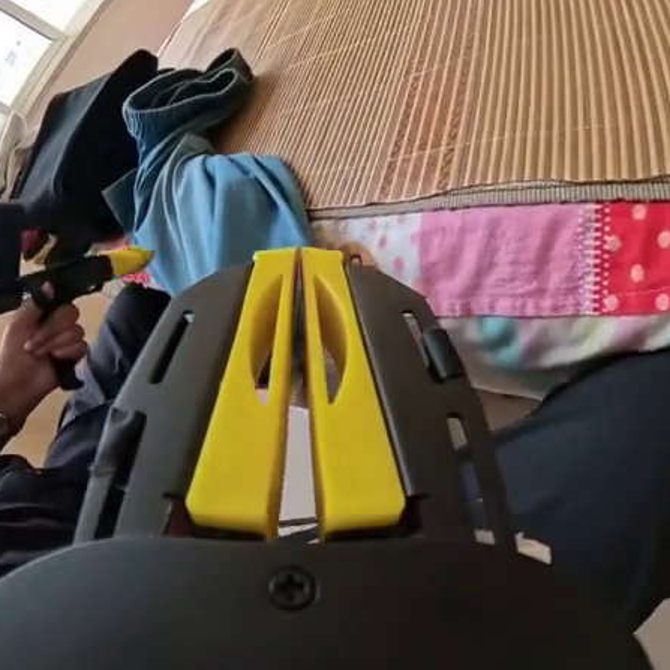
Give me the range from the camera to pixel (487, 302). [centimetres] 26.8 centimetres.
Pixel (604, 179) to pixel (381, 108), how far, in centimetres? 23.4 centimetres.
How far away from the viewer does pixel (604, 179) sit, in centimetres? 20.9 centimetres.
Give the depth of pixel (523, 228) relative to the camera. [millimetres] 242 millimetres.
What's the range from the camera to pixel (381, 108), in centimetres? 36.6 centimetres.
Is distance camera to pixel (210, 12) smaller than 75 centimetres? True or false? False.
